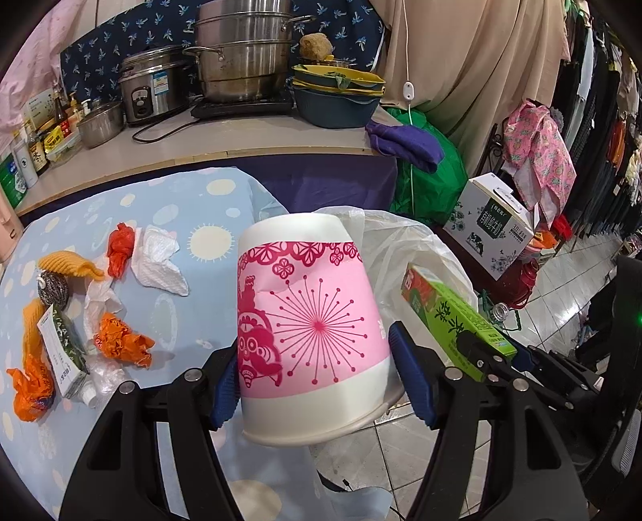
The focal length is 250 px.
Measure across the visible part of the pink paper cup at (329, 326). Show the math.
Actual size ≈ 5.8 cm
Opposite edges: (237, 334), (382, 322)
Size in pixels = sqrt((382 - 237)^2 + (334 - 322)^2) = 145 px
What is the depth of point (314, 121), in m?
0.545
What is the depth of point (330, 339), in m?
0.086
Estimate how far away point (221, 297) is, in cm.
27.2
